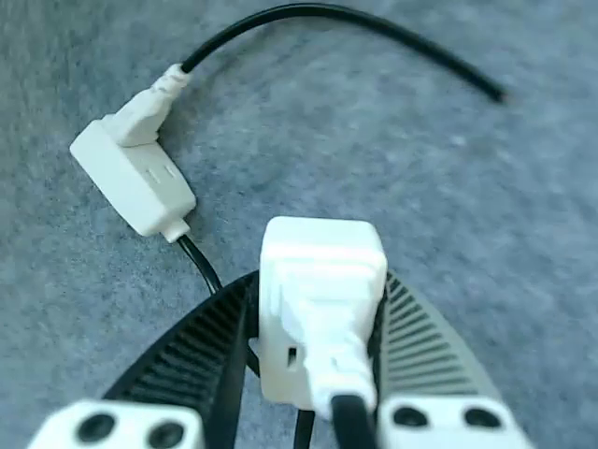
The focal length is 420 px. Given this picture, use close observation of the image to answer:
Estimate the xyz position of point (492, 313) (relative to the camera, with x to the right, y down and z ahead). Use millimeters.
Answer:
(77, 35, 167)

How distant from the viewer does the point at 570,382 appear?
163 mm

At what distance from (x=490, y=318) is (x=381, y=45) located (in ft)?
0.37

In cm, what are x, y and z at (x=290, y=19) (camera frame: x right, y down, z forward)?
(-0.3, -7.8, 16.1)

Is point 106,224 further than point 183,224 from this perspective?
Yes

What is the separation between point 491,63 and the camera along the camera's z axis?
0.466ft

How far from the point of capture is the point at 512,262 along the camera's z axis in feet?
0.52

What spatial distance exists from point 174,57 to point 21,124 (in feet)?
0.34

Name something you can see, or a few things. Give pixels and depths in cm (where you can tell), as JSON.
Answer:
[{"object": "white rectangular plastic block", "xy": [318, 299]}, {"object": "black round cords", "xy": [327, 14]}, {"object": "white plug", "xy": [321, 271], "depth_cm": 10.8}]

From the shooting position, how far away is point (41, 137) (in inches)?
8.73

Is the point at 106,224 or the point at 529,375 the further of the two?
the point at 106,224

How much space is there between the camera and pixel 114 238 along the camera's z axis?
0.23 metres

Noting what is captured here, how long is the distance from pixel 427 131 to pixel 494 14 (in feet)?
0.14

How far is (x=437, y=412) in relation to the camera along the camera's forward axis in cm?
7.6

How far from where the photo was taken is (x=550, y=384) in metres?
0.17

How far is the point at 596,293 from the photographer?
0.15 m

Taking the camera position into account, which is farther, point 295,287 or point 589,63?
point 589,63
